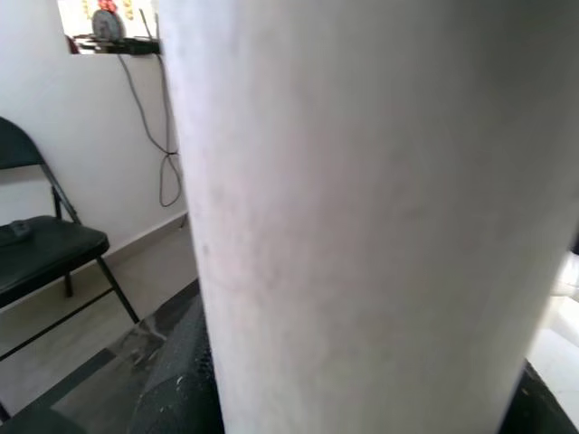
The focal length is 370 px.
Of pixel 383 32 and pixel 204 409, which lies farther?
pixel 204 409

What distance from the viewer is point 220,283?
0.060 metres

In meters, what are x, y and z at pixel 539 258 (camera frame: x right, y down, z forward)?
(0.037, 0.007, 0.054)

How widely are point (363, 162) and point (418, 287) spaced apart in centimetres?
2.0

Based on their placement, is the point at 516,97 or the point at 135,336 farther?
the point at 135,336

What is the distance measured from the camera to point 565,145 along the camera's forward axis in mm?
47

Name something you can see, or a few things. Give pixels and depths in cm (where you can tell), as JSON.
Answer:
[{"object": "leg", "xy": [362, 218], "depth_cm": 4.9}, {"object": "black folding chair", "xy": [41, 249]}]

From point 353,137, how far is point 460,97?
0.013 meters

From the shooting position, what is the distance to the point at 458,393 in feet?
0.197

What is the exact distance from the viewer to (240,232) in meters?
0.055

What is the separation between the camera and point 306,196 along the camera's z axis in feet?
0.163

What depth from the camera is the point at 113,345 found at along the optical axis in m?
0.346

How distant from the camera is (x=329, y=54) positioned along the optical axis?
4.4cm

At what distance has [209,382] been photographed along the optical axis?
0.220 ft

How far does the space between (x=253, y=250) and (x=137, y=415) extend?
0.035 metres

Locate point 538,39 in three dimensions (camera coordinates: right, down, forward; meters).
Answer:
(0.029, -0.020, 0.042)

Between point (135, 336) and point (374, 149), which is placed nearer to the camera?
point (374, 149)
